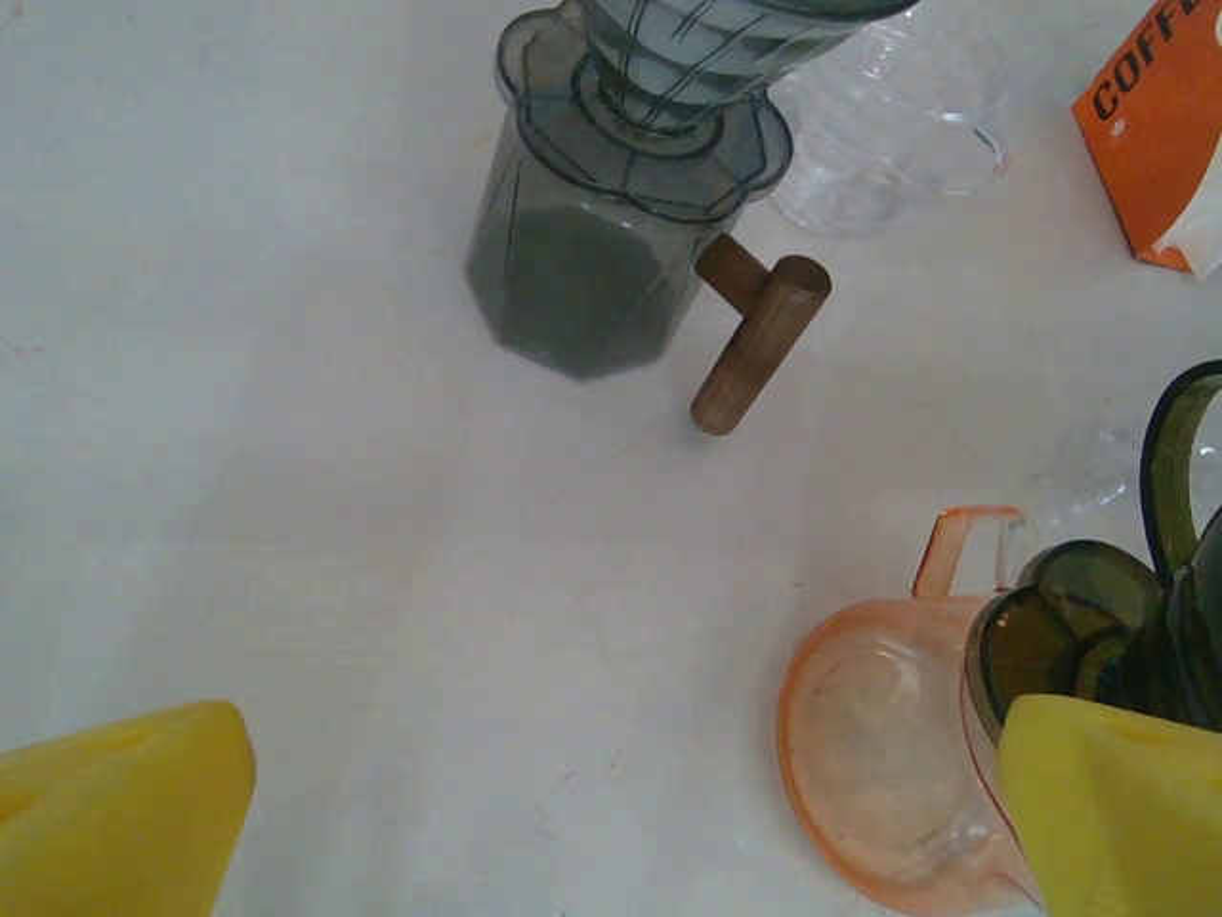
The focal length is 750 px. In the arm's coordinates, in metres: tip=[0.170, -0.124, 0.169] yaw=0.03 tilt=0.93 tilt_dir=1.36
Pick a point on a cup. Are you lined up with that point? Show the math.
Cup: at (860, 747)
Where the gripper would land if it went straight down: (468, 785)
Gap right in the image ≈ 0.139 m
Gap up in the image ≈ 0.012 m
Image right, in the arm's axes = (cos(yaw), sin(yaw)) = (cos(0.03), sin(0.03)) = (1.000, 0.030)
Image up, in the arm's axes = (-sin(yaw), cos(yaw)) = (-0.030, 1.000)
Move = gap right × image right + gap up × image up = 0.139 × (1.000, 0.030) + 0.012 × (-0.030, 1.000) = (0.139, 0.016) m
Goal = tip + move = (0.170, -0.124) + (0.139, 0.016) = (0.309, -0.108) m
Distance to move = √(0.139² + 0.016²) = 0.140 m
Lined up (within 0.02 m)? 0.140 ≥ 0.02, so no
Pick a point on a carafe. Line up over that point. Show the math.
Carafe: at (575, 268)
Where the gripper would land if it went straight down: (468, 785)
Gap right in the image ≈ 0.017 m
Gap up in the image ≈ 0.155 m
Image right, in the arm's axes = (cos(yaw), sin(yaw)) = (cos(0.03), sin(0.03)) = (1.000, 0.030)
Image up, in the arm's axes = (-sin(yaw), cos(yaw)) = (-0.030, 1.000)
Move = gap right × image right + gap up × image up = 0.017 × (1.000, 0.030) + 0.155 × (-0.030, 1.000) = (0.012, 0.156) m
Goal = tip + move = (0.170, -0.124) + (0.012, 0.156) = (0.182, 0.032) m
Distance to move = √(0.012² + 0.156²) = 0.156 m
Lined up already (within 0.02 m)? 0.156 ≥ 0.02, so no
